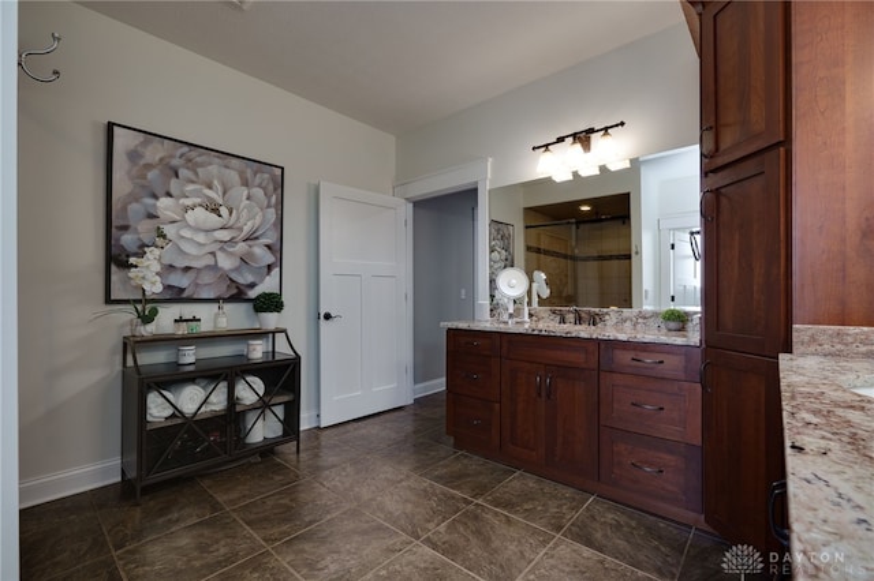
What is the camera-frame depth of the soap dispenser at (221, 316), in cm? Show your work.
Opposite edges: (220, 299), (220, 329)
Actual size across the view ≈ 19.6 cm
Apparent size = 329 - 299 = 30 px
Focal length ≈ 400 px
Depth = focal length · actual size / apparent size = 400 · 19.6 / 30 = 261.3 cm
